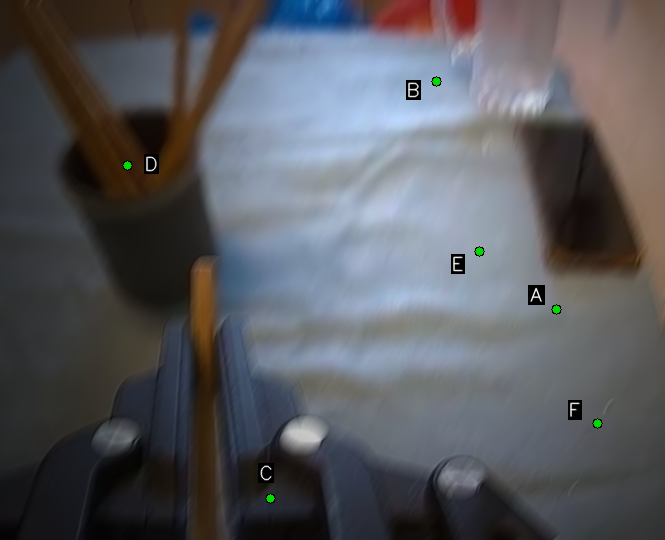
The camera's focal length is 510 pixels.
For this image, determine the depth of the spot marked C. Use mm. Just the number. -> 76
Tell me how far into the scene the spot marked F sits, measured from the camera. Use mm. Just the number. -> 261
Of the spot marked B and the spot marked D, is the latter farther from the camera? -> No
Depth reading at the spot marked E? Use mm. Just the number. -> 344
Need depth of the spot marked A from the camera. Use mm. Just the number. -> 312
